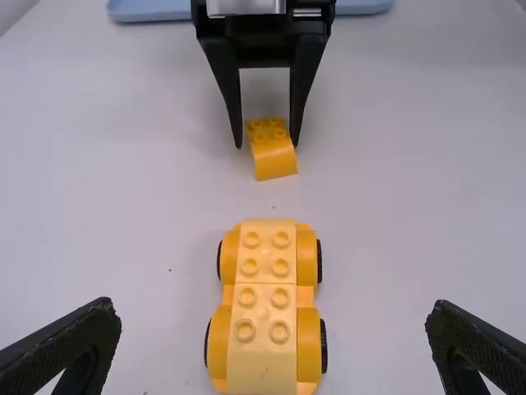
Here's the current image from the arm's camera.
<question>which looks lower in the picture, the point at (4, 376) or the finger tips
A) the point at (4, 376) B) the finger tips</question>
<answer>A</answer>
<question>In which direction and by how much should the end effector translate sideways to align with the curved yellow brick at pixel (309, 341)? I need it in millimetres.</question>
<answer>18 millimetres to the right</answer>
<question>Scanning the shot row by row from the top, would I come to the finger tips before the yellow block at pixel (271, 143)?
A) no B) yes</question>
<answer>A</answer>
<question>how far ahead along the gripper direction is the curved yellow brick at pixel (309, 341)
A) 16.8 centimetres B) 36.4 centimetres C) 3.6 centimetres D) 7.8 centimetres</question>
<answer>C</answer>
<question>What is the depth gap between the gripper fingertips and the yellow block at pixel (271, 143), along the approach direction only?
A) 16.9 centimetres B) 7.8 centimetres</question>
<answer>A</answer>
